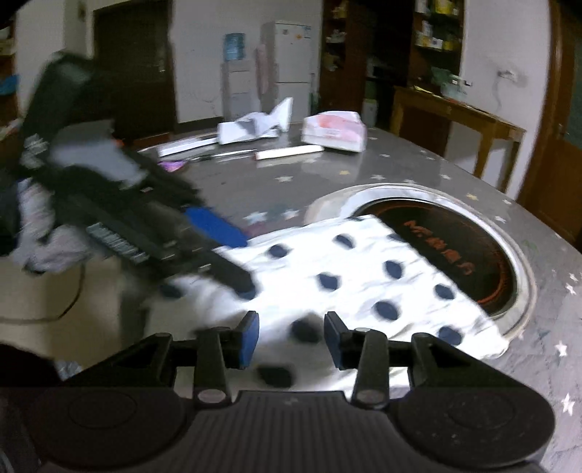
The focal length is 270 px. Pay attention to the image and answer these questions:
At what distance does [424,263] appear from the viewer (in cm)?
22.9

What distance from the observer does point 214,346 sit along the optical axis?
0.265 feet

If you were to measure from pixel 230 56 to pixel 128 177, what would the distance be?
3426 millimetres

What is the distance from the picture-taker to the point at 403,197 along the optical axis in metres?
0.391

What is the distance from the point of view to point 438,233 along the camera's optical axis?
1.046ft

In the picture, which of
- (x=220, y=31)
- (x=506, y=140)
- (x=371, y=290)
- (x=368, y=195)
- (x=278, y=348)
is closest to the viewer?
(x=278, y=348)

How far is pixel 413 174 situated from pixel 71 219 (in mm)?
517

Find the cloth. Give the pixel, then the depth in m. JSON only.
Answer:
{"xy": [364, 277], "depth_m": 0.214}

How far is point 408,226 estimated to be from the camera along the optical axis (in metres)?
0.329

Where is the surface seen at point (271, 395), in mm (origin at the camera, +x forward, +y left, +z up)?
(55, 4, -33)

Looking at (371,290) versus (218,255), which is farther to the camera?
(371,290)

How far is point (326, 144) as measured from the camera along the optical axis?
1.640 ft

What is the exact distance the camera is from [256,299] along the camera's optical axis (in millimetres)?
182

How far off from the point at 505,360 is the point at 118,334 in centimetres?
33.0

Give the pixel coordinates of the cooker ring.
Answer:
(520, 262)

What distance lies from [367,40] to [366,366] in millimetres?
3559

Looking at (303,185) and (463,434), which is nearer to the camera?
(463,434)

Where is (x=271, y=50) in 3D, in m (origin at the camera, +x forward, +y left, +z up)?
(2.499, 0.225, 2.359)

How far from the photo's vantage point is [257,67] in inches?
109.83
